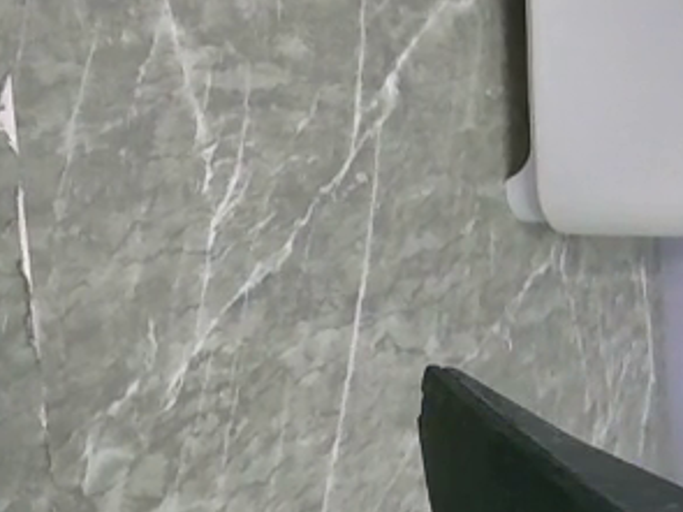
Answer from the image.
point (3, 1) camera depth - 30.0 cm
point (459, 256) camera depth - 53.2 cm
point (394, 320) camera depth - 48.0 cm
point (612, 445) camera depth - 69.6 cm
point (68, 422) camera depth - 31.6 cm
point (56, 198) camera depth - 31.5 cm
